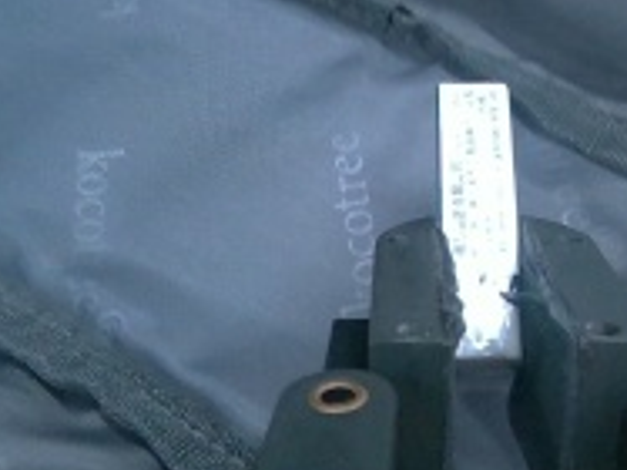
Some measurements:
depth at the surface at column 65, row 11 - 174 millimetres
the surface at column 360, row 8 depth estimate - 161 millimetres
dist the surface at column 383, row 276 to the surface at column 430, row 213 - 52 millimetres
Euclidean distance the surface at column 300, row 317 to the surface at column 202, row 414 - 23 millimetres
depth of the surface at column 430, row 213 - 137 millimetres
